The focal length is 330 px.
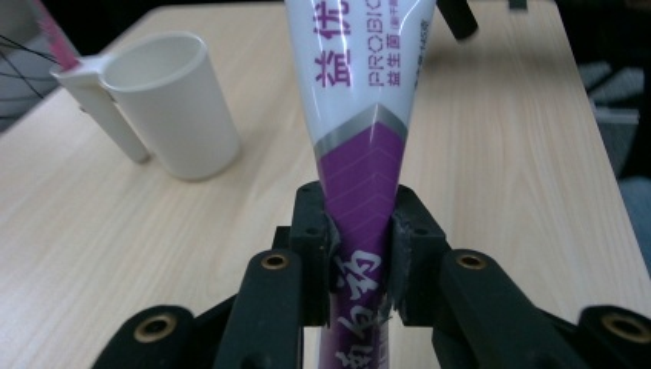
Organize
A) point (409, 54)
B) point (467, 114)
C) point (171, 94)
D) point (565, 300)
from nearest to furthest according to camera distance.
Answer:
point (409, 54)
point (565, 300)
point (171, 94)
point (467, 114)

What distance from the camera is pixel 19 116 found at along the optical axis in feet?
4.948

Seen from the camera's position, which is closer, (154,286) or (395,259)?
(395,259)

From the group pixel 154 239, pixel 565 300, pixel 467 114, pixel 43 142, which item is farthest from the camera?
pixel 43 142

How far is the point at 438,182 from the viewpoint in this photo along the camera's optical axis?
260 millimetres

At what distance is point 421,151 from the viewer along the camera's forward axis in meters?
0.282

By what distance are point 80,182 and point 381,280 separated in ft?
1.098

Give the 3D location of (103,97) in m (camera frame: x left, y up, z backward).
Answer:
(0.176, 0.069, -0.262)

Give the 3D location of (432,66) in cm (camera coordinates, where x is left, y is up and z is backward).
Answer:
(-11.5, 12.7, -35.7)

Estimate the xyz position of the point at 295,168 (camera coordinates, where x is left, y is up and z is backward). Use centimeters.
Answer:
(2.6, 1.4, -28.8)

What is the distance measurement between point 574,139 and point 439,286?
275 mm

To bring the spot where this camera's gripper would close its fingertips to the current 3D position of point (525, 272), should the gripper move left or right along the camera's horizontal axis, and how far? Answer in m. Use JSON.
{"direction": "right", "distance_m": 0.116}

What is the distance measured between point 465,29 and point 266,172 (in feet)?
0.765

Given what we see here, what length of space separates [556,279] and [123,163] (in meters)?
0.366

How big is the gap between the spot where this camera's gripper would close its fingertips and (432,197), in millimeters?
156

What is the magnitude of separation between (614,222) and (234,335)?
268 millimetres

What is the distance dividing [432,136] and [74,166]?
1.131ft

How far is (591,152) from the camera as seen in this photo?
259 millimetres

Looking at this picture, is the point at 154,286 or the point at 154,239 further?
the point at 154,239

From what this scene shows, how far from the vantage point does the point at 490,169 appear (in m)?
0.261

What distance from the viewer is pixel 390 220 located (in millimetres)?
85

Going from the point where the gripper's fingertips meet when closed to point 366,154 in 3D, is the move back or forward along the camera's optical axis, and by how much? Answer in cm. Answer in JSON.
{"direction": "back", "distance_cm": 3.5}

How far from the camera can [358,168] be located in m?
0.080

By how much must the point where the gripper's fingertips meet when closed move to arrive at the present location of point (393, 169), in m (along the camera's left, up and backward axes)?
(-0.007, 0.011, 0.032)

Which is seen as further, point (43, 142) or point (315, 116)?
point (43, 142)

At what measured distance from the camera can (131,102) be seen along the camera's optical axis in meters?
0.221

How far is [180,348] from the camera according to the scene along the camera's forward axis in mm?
53
